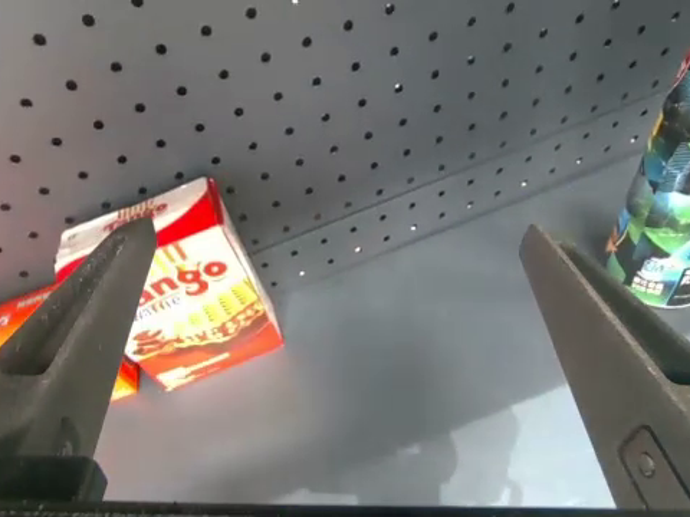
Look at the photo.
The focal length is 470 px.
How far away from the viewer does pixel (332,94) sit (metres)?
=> 0.292 meters.
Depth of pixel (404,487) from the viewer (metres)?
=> 0.285 meters.
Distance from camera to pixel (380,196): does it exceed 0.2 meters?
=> Yep.
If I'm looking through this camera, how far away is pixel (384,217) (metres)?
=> 0.379 meters.
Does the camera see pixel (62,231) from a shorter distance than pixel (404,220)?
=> Yep.
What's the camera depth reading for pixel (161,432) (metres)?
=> 0.329 meters.
